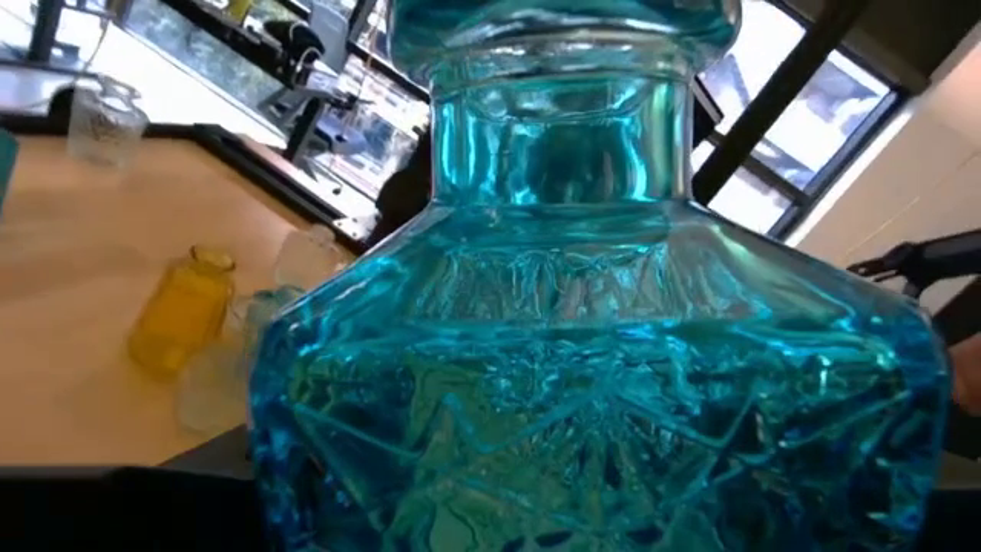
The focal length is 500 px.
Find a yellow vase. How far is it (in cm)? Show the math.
Pixel: (181, 319)
Edges: (155, 374), (217, 250)
Size in pixels = √((217 − 155)² + (374 − 250)²) = 139 px
True size ≈ 11.6 cm
Depth = focal length × true size / size in pixels = 500 × 11.6 / 139 = 41.7 cm
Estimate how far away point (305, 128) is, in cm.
238.7
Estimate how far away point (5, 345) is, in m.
0.369
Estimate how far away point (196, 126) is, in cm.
84.8
